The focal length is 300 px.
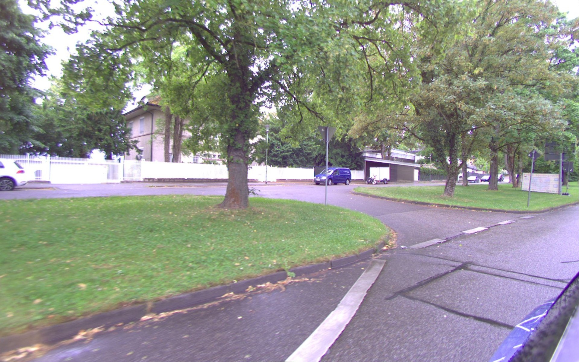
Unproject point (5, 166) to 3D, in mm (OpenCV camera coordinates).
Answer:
(-12592, -494, 13440)

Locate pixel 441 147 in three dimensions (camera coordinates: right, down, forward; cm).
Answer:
(958, -177, 1839)

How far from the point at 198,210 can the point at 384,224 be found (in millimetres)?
5254

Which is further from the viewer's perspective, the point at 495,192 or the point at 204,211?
the point at 495,192

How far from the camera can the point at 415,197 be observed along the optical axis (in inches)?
636

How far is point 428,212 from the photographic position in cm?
1222

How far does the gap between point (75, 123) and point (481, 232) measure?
2899cm

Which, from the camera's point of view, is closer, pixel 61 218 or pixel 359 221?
pixel 61 218

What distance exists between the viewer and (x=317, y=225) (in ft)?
25.7

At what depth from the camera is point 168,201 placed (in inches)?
399

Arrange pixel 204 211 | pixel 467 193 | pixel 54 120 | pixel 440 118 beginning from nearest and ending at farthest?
pixel 204 211 → pixel 440 118 → pixel 467 193 → pixel 54 120

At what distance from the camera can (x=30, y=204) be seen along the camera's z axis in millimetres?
8246

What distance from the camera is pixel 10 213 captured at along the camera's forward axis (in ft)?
22.5

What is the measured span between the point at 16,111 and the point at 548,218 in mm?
27831

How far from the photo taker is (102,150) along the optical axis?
996 inches

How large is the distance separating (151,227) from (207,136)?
23.8 ft

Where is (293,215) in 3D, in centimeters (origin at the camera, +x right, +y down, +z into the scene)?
(22, 108, 893)

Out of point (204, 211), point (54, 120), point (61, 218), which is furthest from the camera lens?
point (54, 120)

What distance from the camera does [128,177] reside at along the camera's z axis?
21534mm

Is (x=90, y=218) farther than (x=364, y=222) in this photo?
No

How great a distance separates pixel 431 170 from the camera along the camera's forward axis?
59461mm

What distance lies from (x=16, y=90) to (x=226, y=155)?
18.3 metres

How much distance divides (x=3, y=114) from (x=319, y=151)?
31.5 meters
